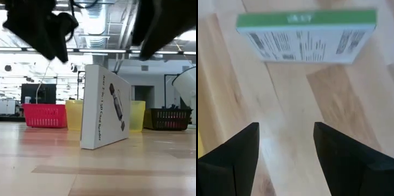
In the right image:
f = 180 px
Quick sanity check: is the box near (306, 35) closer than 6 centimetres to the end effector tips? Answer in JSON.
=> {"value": false}
